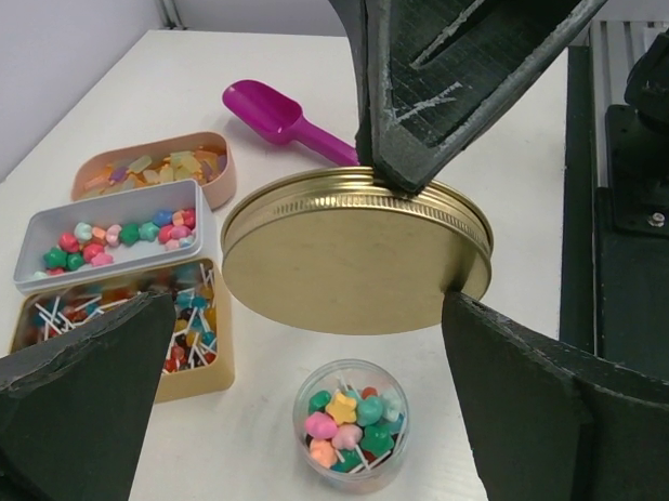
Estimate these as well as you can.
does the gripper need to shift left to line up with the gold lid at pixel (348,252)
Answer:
Nope
